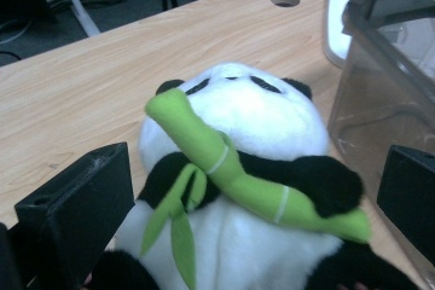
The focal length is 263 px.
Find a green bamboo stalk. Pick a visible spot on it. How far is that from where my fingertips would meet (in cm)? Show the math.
Where the fingertips would meet: at (253, 162), depth ≈ 11.4 cm
Green bamboo stalk: at (241, 181), depth ≈ 12.7 cm
Ahead = object depth − fingertip depth = 12.7 − 11.4 = 1.3 cm
Right of the fingertips ≈ -0.5 cm
Down from the fingertips ≈ 1.0 cm
Straight-line distance = √(ahead² + right² + down²) = √(1.3² + (-0.5)² + 1.0²) = 1.7 cm
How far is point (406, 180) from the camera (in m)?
0.075
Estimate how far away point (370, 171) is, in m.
0.225
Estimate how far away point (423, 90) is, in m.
0.142
